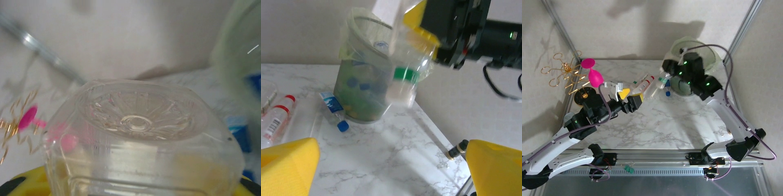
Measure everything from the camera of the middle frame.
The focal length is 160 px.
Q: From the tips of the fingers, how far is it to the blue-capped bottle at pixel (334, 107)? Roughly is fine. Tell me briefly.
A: The blue-capped bottle at pixel (334, 107) is 44 centimetres away.
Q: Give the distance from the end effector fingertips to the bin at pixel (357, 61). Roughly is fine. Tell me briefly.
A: It measures 37 centimetres.
